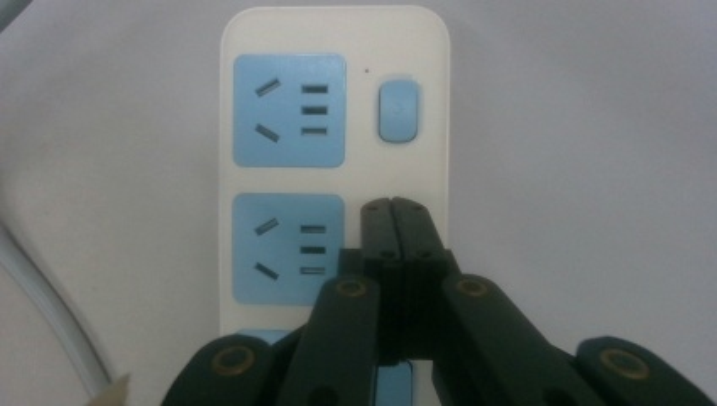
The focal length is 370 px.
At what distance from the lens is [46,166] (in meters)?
0.144

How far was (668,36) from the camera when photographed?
0.133m

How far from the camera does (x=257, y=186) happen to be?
112mm

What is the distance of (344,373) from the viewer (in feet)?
0.169

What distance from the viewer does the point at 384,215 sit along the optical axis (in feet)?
0.286

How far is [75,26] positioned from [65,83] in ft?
0.074

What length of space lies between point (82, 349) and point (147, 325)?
27 millimetres

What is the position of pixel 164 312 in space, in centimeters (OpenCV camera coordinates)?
(-7.6, 4.3, 14.4)

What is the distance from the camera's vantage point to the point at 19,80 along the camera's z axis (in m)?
0.143

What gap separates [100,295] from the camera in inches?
5.69

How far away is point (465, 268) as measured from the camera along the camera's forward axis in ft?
0.455

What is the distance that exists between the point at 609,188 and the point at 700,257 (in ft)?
0.138

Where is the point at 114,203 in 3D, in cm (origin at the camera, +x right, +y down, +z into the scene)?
(-9.5, 0.0, 14.3)

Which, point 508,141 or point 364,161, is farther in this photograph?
point 508,141

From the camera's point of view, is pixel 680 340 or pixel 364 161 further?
pixel 680 340

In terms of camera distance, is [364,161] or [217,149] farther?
[217,149]

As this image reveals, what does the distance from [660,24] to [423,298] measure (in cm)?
14.0

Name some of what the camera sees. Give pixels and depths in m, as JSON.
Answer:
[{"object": "blue switch button", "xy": [399, 109], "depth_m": 0.108}, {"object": "strip", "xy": [333, 32], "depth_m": 0.110}]
